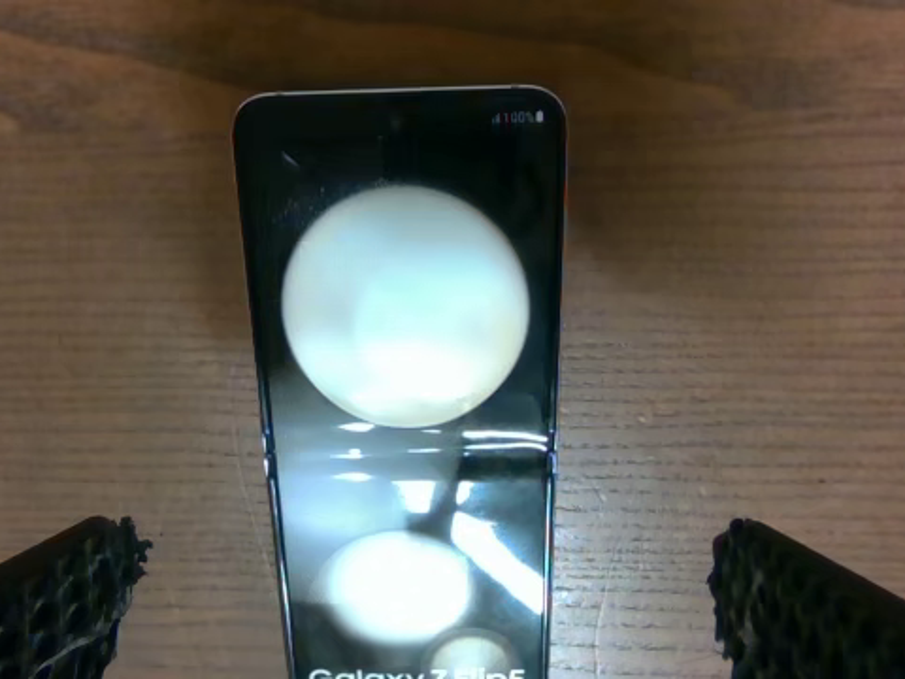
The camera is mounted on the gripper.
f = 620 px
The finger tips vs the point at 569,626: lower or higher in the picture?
higher
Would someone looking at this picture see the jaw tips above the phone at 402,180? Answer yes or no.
no
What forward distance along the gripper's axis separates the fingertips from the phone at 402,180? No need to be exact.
roughly 6 centimetres
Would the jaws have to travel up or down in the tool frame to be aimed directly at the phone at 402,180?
up
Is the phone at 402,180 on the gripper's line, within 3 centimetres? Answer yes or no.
no
